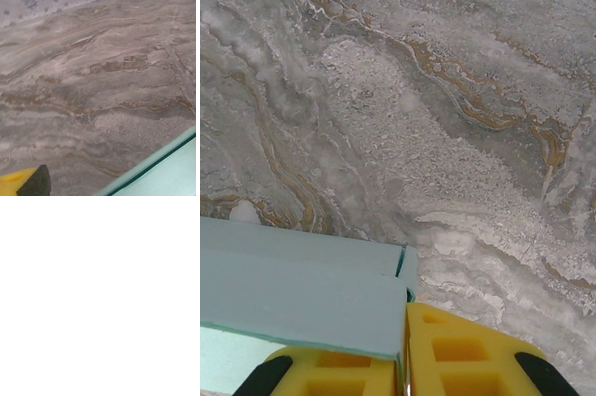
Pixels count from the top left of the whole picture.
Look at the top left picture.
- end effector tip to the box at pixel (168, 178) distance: 4.2 in
